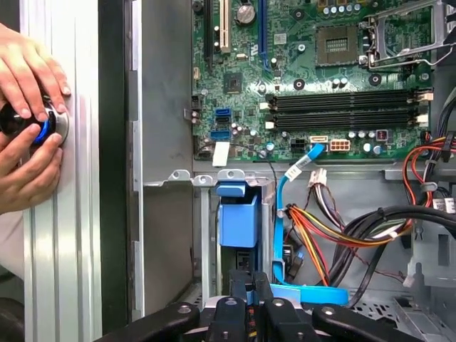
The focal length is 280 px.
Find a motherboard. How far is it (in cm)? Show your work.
Pixel: (290, 76)
Endpoints: (192, 80), (431, 80)
Size in the image = 431 - 192 = 239 px
Real size ≈ 24.6 cm
Distance from the camera = focal length × real size / size in the image = 280 × 24.6 / 239 = 28.8 cm
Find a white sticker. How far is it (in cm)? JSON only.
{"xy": [222, 146], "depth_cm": 26.3}
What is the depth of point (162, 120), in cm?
26.3
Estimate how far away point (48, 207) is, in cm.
39.6
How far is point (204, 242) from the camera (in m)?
0.184
